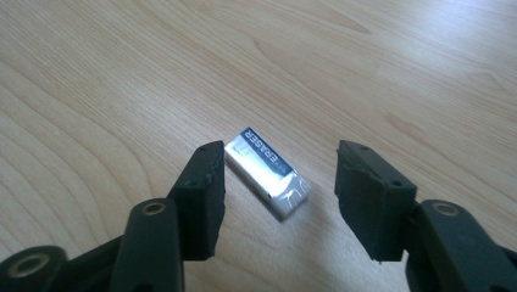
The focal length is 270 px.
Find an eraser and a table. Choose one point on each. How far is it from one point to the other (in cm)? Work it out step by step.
Eraser: at (266, 170), depth ≈ 12.1 cm
Table: at (122, 73), depth ≈ 15.7 cm
Gap across the image ≈ 10.0 cm
Depth gap = 15.7 − 12.1 = 3.6 cm
Straight-line distance = √(gap across the image² + depth gap²) = √(10.0² + 3.6²) = 10.6 cm
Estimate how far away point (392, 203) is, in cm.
7.0
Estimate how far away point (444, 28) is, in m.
0.173
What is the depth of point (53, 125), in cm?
14.3
